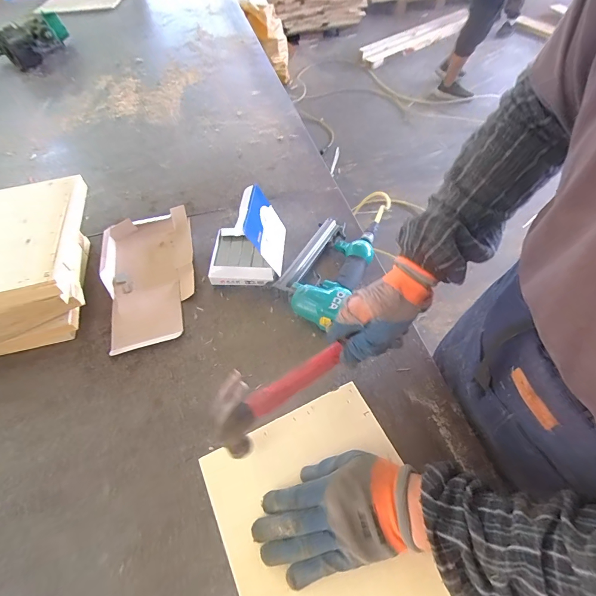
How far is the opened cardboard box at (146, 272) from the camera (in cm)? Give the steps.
Edges: (182, 205), (110, 355)
Actual size ≈ 30.9 cm
Size in pixels = sqrt((182 - 110)^2 + (355 - 205)^2) = 166 px
Focal length ≈ 350 px
Distance from the camera = focal length * actual size / size in pixels = 350 * 30.9 / 166 = 65.2 cm
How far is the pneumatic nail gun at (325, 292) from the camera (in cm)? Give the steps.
Edges: (375, 220), (304, 319)
Actual size ≈ 21.8 cm
Size in pixels = sqrt((375 - 304)^2 + (319 - 220)^2) = 122 px
Distance from the camera = focal length * actual size / size in pixels = 350 * 21.8 / 122 = 62.5 cm
